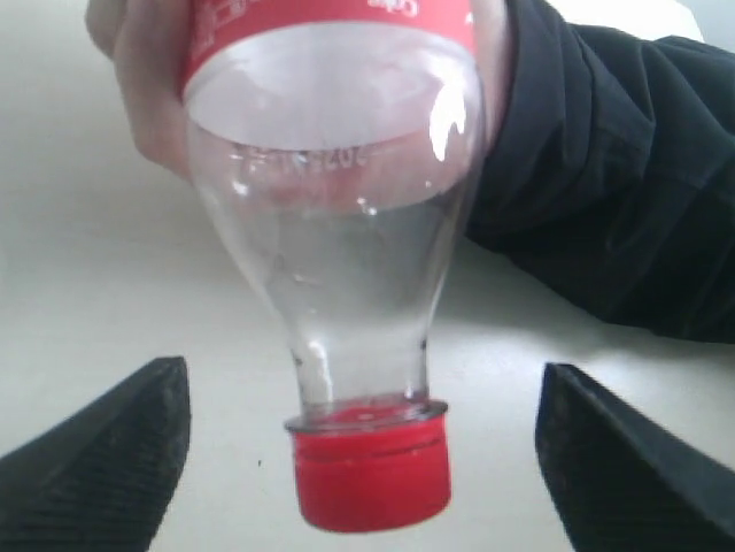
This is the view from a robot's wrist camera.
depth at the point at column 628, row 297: 28 cm
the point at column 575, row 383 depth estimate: 10 cm
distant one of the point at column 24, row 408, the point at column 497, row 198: The point at column 497, row 198
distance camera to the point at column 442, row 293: 26 cm
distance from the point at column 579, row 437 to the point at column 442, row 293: 16 cm
